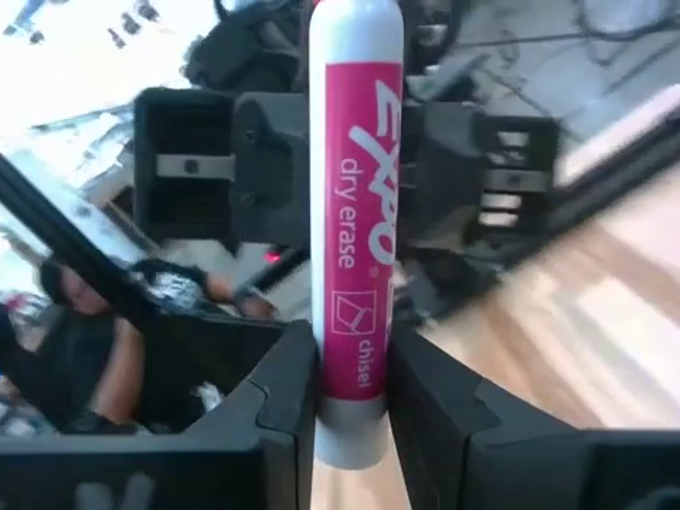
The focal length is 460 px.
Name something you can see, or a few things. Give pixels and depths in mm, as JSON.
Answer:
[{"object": "marker", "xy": [354, 213], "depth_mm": 84}]

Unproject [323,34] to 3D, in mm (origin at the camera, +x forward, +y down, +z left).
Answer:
(79, -38, 3)

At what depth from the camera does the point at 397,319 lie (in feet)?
2.08

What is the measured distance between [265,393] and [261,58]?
241mm

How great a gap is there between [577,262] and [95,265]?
1.922ft

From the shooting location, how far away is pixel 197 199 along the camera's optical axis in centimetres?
19.4

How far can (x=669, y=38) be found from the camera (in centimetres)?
281.6

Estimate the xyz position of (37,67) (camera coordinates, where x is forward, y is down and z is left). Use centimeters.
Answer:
(338.1, -146.3, 235.5)

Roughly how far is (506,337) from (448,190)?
1.218 feet

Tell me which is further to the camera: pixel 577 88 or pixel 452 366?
pixel 577 88

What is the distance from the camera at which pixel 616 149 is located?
638 millimetres

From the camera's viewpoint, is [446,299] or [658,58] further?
[658,58]

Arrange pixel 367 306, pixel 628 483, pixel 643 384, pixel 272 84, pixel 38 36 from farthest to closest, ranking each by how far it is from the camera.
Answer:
pixel 38 36
pixel 643 384
pixel 272 84
pixel 367 306
pixel 628 483

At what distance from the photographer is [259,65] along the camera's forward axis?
0.873 feet

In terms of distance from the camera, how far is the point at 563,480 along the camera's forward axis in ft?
0.14

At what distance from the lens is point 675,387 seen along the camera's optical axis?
0.37m

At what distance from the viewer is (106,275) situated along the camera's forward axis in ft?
1.90

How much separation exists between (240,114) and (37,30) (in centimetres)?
419.6
